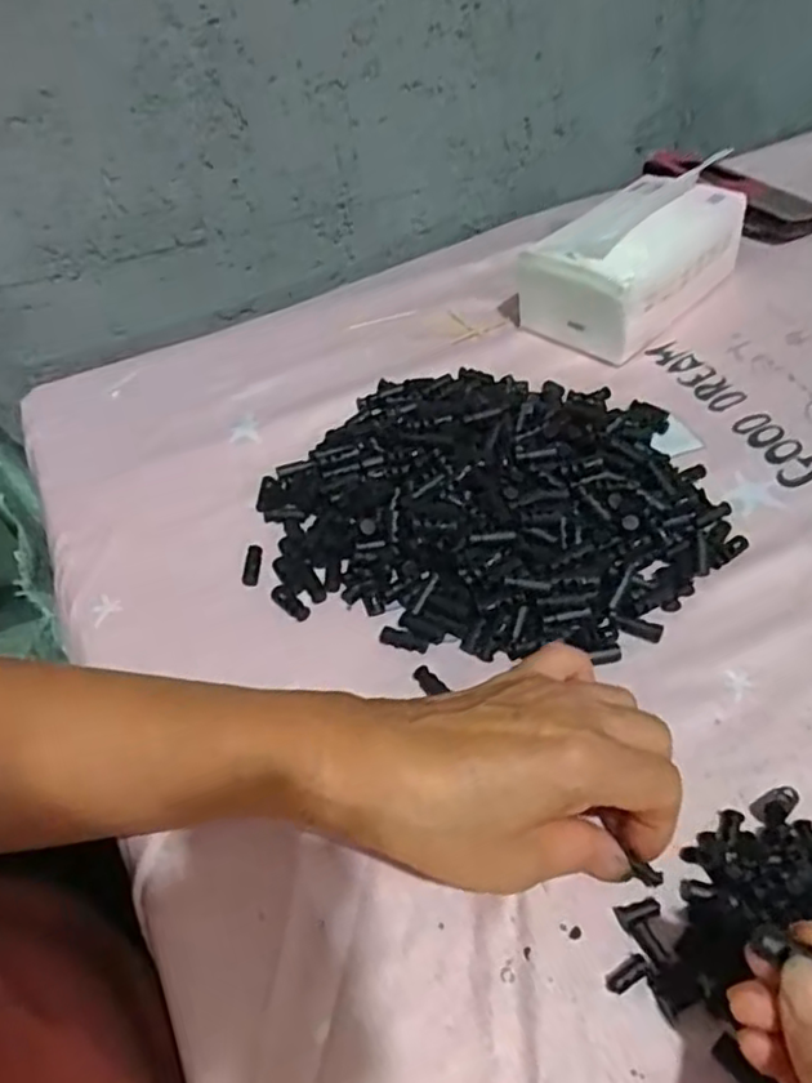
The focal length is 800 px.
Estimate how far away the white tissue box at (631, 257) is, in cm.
58.5
